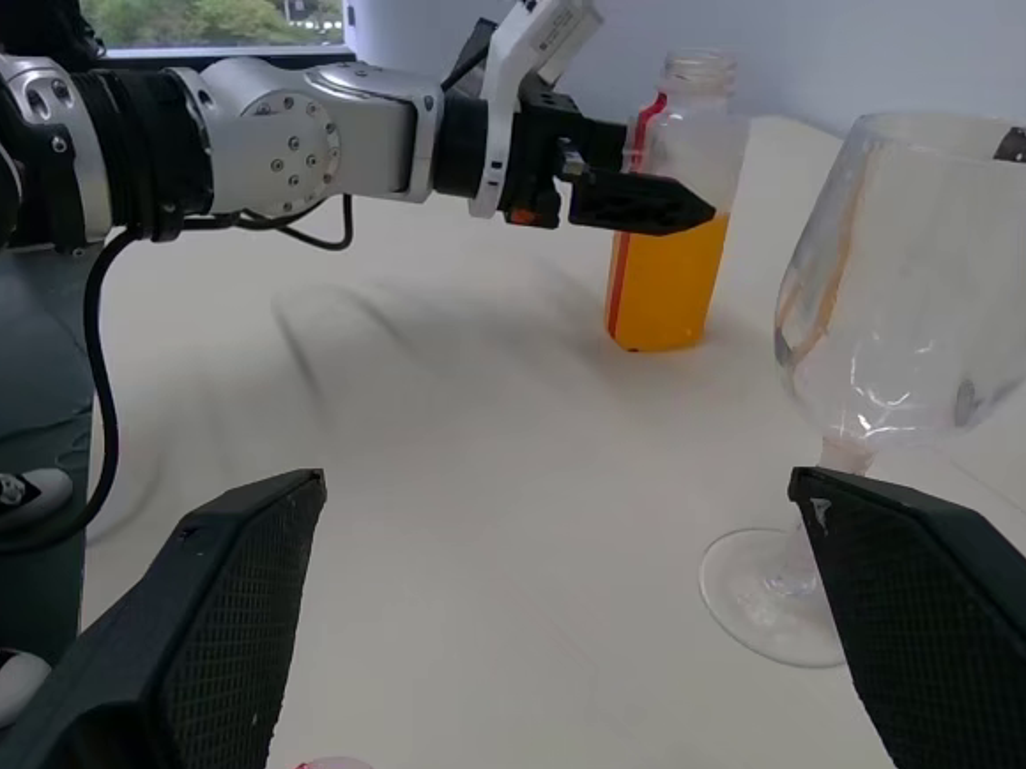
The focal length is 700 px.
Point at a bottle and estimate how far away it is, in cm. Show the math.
Position in the image: (660, 292)
Endpoints: (642, 351), (707, 52)
Apparent size = √((707 - 642)² + (351 - 52)²) = 306 px
Physical size ≈ 15.5 cm
Depth = focal length · physical size / apparent size = 700 · 15.5 / 306 = 35.5 cm
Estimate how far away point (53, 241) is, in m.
0.279
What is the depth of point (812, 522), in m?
0.099
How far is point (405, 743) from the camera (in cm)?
22.1
